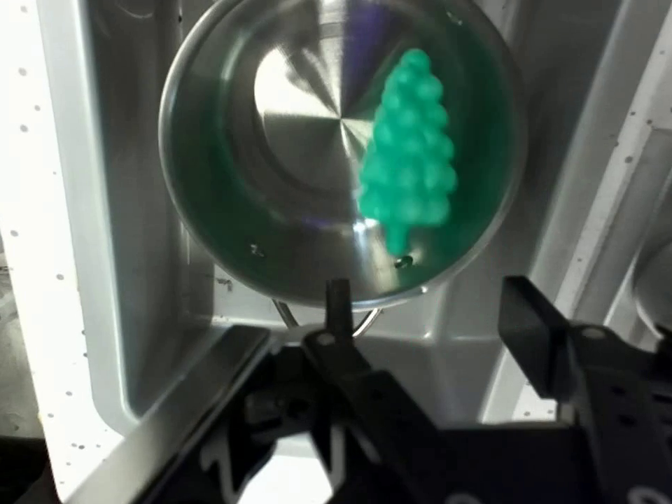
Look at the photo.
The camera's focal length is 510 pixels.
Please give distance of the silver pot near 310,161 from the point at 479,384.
13.2 cm
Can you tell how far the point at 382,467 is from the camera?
7.9 cm
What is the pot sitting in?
A grey, sink-like basin
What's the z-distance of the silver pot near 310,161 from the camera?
23.2 cm
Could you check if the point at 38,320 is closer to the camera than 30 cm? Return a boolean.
True
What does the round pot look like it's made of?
It seems to be made of shiny metal, probably stainless steel.
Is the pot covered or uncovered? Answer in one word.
Uncovered
